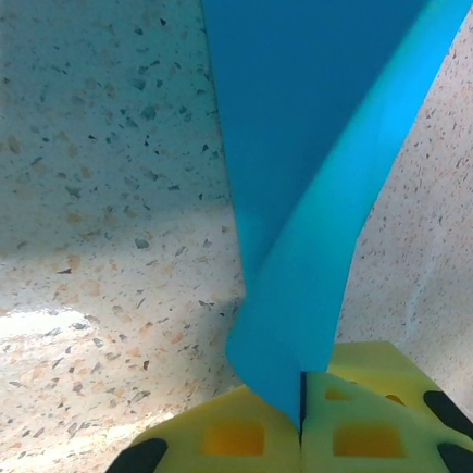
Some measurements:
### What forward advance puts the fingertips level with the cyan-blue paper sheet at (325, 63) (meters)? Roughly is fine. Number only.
0.07

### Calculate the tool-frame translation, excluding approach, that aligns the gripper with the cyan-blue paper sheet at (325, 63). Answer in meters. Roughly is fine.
0.01 right / 0.06 up

